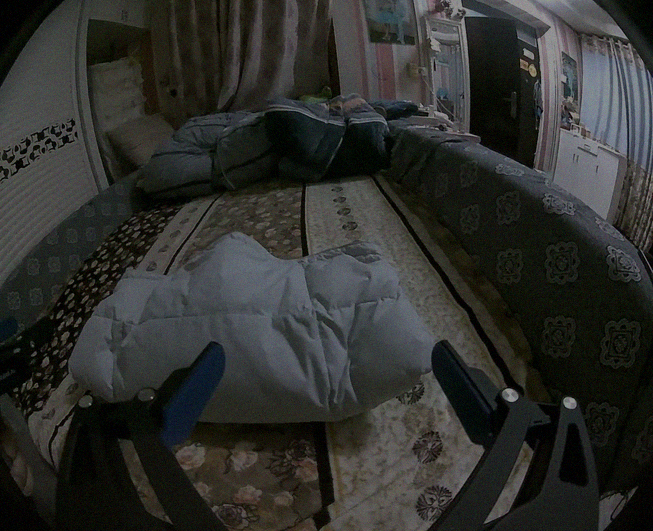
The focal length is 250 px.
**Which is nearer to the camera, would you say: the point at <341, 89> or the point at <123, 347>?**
the point at <123, 347>

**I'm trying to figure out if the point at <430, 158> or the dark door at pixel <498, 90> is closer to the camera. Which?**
the point at <430, 158>

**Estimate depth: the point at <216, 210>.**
97.0 cm

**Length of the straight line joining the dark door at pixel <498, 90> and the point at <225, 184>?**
252.6 cm

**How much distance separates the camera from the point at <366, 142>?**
100.4 cm

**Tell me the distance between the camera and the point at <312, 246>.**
67.5 cm

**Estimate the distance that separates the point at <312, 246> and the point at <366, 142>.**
63.1 cm

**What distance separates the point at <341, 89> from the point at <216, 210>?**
154.0 cm

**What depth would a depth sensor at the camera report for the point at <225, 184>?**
113.4 cm

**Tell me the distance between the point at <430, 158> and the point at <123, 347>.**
91.2 cm

